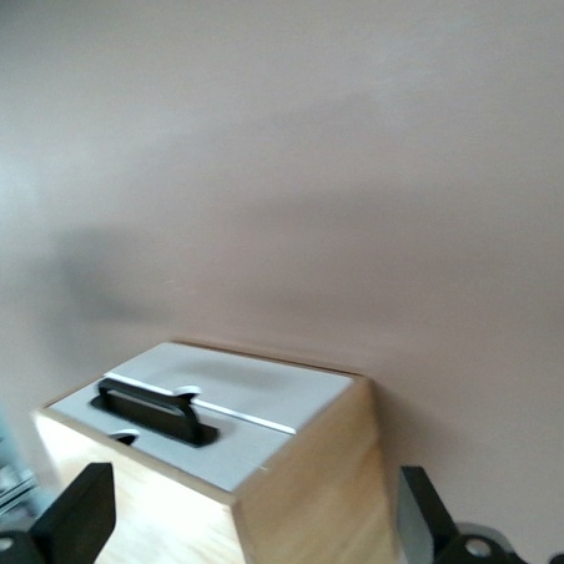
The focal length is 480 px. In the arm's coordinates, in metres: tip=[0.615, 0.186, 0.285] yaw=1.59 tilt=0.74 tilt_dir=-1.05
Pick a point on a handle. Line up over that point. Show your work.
Handle: pixel (166, 413)
Going straight down, the gripper lands at: (503, 252)
Offset right in the picture: about -0.234 m
Offset up in the picture: about -0.167 m
Picture right, in the arm's axes = (cos(yaw), sin(yaw)) = (cos(1.59), sin(1.59)) = (-0.019, 1.000)
Picture up, in the arm's axes = (-sin(yaw), cos(yaw)) = (-1.000, -0.019)
Move = offset right * picture right + offset up * picture up = -0.234 * (-0.019, 1.000) + (-0.167) * (-1.000, -0.019) = (0.171, -0.231) m
New position = tip + move = (0.615, 0.186) + (0.171, -0.231) = (0.786, -0.045) m
Distance to move = sqrt(0.171^2 + (-0.231)^2) = 0.287 m
Lined up already (within 0.02 m)? 0.287 >= 0.02, so no
